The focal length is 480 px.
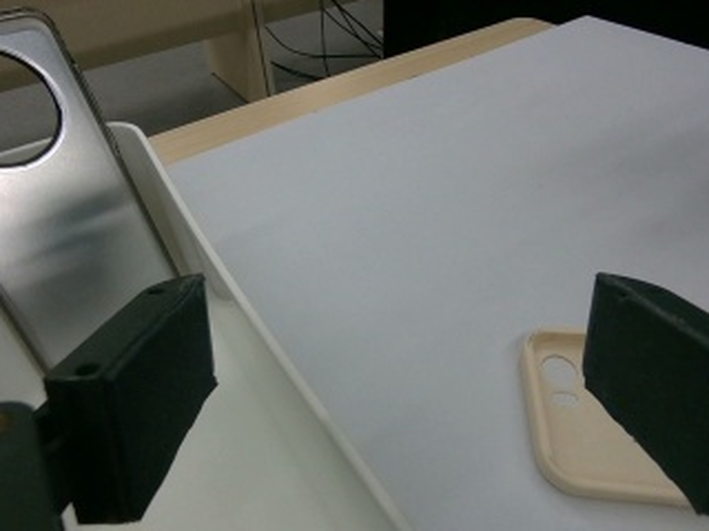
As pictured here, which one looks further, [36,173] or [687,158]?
[687,158]

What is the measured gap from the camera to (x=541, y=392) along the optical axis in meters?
0.233

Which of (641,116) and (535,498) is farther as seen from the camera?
(641,116)

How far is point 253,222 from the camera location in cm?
33.7

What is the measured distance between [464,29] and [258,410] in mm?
1477

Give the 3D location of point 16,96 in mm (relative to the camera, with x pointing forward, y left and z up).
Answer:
(2092, 1471, 738)

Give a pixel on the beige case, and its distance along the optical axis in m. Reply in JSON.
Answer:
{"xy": [568, 432], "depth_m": 0.218}

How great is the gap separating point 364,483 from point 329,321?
0.155 meters

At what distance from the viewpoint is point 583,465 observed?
206mm

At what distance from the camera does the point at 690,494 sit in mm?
71

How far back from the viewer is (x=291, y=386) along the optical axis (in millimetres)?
139

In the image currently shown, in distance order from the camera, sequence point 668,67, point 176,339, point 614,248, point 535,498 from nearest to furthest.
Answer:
point 176,339
point 535,498
point 614,248
point 668,67

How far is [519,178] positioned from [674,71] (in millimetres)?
265

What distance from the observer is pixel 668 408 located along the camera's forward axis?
0.076 meters

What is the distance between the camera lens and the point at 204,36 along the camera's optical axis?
1.570m

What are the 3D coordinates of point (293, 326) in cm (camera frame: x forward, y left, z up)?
(26.9, 3.4, -3.4)

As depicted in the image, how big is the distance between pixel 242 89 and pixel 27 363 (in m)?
1.843

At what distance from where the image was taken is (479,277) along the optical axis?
291mm

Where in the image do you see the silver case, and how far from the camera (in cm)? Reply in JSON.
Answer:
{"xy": [58, 233], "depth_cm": 23.8}
